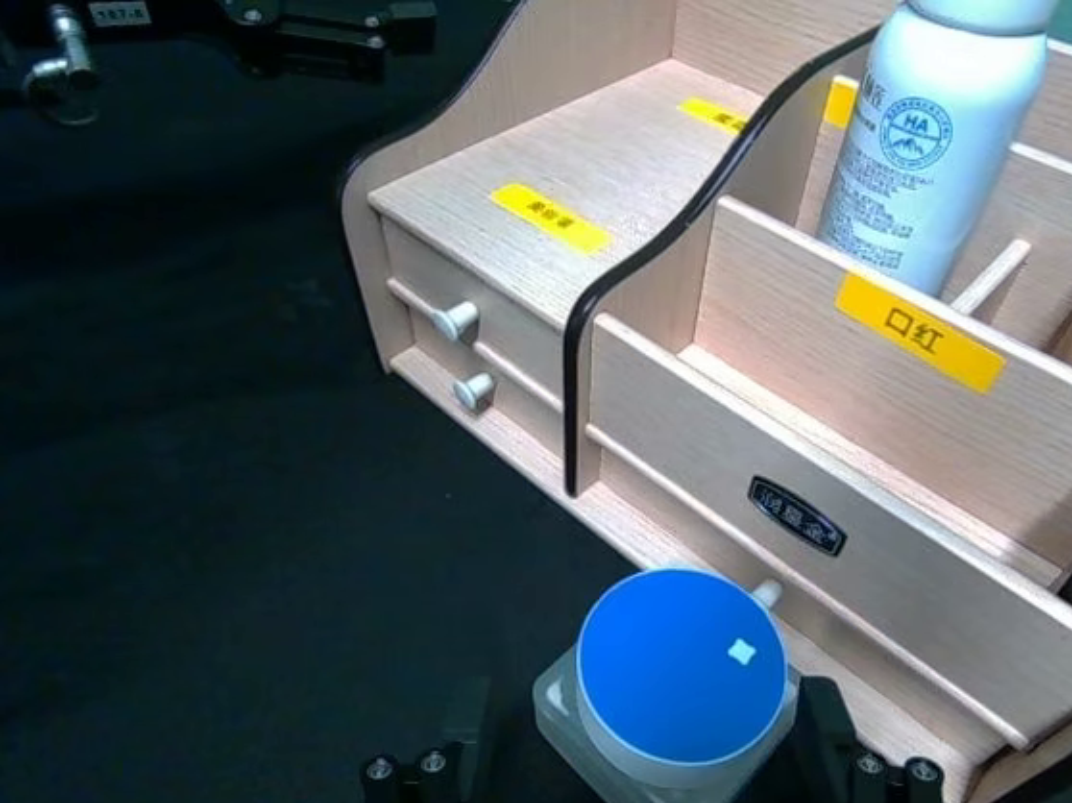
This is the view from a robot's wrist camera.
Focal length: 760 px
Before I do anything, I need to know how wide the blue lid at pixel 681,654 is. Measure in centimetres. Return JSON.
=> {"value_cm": 5.3}
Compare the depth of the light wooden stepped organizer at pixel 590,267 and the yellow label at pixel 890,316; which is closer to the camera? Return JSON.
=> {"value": "yellow label"}
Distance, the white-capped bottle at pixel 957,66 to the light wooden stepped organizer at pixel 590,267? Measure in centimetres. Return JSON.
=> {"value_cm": 11.8}
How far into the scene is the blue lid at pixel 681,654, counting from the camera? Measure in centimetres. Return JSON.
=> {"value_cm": 19.3}
